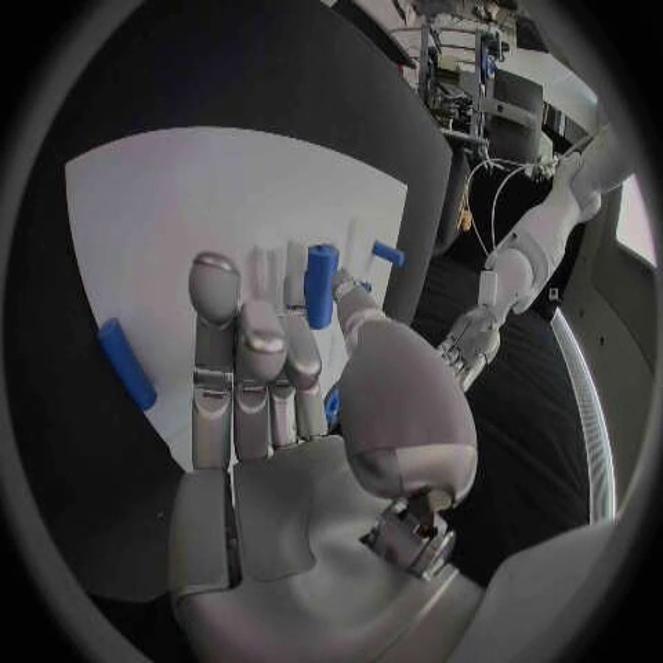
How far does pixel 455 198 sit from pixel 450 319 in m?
0.774

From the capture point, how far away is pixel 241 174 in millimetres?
101

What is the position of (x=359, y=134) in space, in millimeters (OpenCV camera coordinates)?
(35, -175, 162)

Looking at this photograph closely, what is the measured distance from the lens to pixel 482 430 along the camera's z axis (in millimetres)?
734

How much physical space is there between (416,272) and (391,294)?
0.637 feet

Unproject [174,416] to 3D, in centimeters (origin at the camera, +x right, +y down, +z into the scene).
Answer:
(-13.1, 6.0, 11.8)

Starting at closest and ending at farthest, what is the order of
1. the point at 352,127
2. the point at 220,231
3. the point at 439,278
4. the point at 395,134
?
the point at 220,231
the point at 352,127
the point at 395,134
the point at 439,278

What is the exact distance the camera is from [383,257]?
246 mm

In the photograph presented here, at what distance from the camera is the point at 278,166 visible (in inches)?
4.64

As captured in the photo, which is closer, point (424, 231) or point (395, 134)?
point (395, 134)

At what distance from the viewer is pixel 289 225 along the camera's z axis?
0.147 metres

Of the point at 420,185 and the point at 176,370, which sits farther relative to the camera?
the point at 420,185

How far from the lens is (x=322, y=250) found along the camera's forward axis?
15.1cm

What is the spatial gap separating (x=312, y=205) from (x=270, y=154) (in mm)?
56

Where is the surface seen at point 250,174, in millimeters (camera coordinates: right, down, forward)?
(-55, -87, 106)

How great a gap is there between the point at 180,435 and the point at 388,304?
1.430ft

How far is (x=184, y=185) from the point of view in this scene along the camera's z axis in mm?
77

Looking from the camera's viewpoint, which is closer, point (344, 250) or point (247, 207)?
point (247, 207)

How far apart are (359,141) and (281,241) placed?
135 millimetres

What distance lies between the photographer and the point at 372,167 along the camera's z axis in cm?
19.7

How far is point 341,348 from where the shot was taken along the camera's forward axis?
30.5 centimetres

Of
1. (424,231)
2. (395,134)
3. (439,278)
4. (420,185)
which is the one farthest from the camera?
(439,278)

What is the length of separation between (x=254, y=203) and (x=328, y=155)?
3.32 inches
